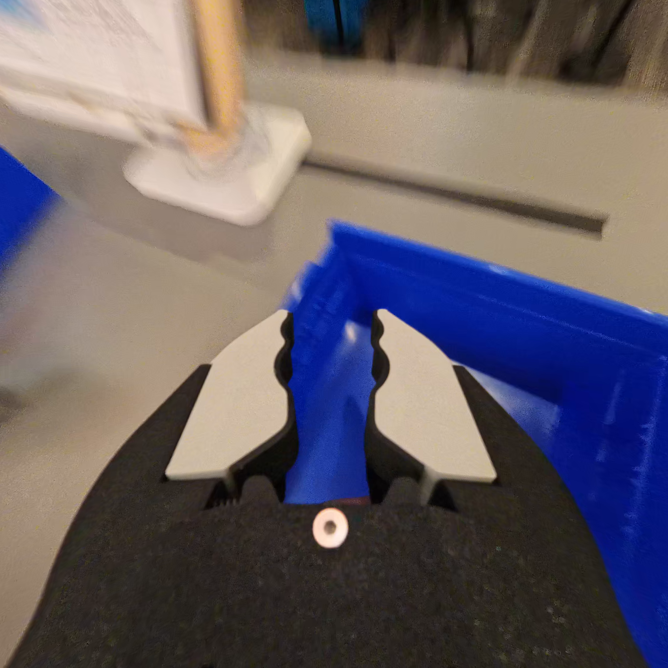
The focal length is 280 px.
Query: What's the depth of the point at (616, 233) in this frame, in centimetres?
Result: about 25.9 cm
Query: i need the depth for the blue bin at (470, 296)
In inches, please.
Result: about 7.4 in
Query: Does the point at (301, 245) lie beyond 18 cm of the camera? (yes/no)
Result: yes
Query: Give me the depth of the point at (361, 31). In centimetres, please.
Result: about 158.1 cm
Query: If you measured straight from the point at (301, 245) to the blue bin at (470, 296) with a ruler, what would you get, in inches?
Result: about 7.8 in
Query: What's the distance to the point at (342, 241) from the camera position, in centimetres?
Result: about 19.9 cm
